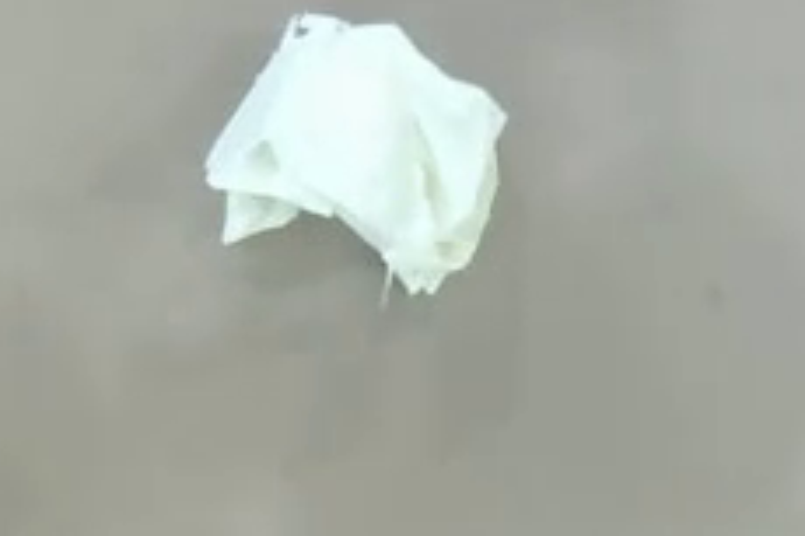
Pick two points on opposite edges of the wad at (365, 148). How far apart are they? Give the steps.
Real span: about 6.0 cm
Opposite edges: (233, 113), (500, 185)
Span in the image = sqrt((500 - 233)^2 + (185 - 113)^2) = 277 px
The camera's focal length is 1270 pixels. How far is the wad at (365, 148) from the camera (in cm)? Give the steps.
Distance from the camera = focal length * real span / span in the image = 1270 * 6.0 / 277 = 27.5 cm
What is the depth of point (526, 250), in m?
0.297
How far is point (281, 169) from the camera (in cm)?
26.4
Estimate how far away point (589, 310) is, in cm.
29.9
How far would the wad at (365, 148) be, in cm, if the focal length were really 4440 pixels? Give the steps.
Distance from the camera = focal length * real span / span in the image = 4440 * 6.0 / 277 = 96.2 cm
